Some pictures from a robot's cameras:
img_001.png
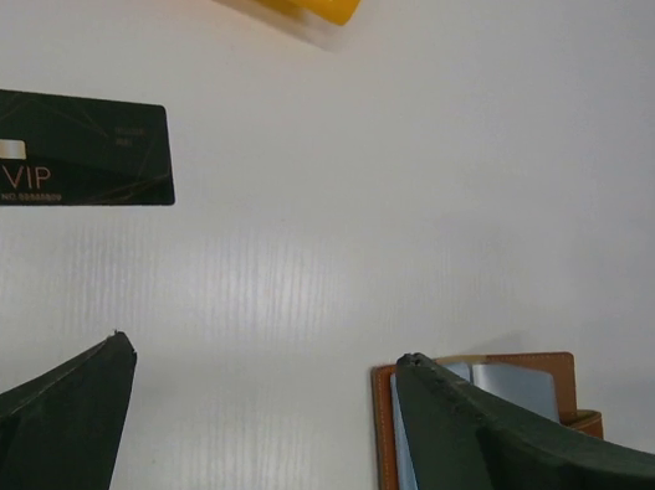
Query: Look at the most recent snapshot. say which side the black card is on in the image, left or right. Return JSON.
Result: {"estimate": "left"}
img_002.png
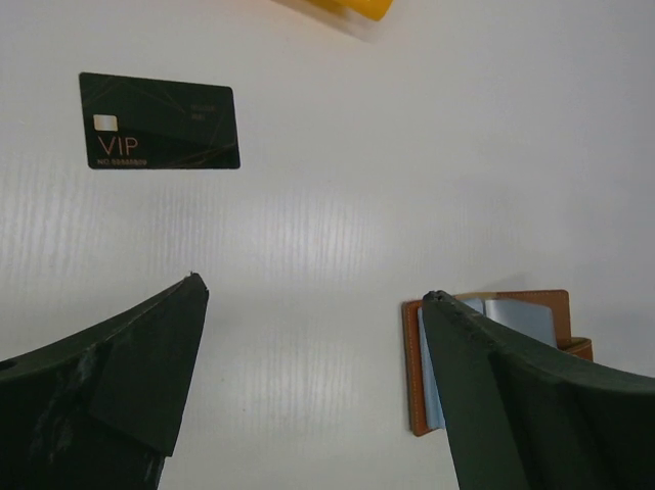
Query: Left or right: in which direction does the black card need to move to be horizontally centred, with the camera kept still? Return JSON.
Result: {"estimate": "right"}
